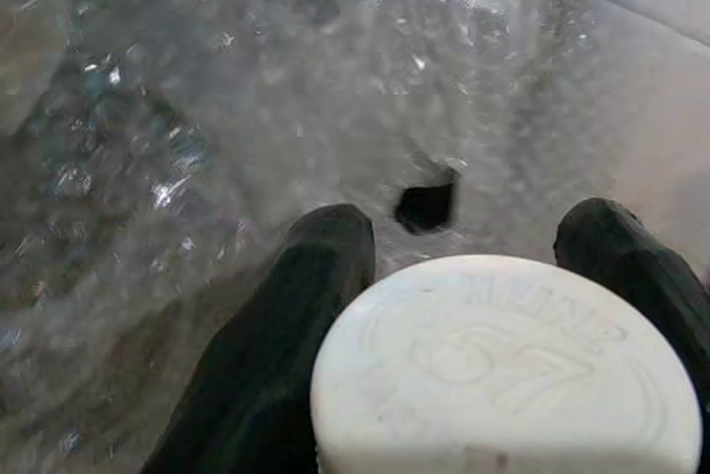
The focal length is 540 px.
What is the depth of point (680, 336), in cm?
6.4
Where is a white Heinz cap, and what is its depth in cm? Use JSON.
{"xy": [491, 387], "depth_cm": 5.7}
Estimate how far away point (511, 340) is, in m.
0.061
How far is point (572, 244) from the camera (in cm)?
9.4
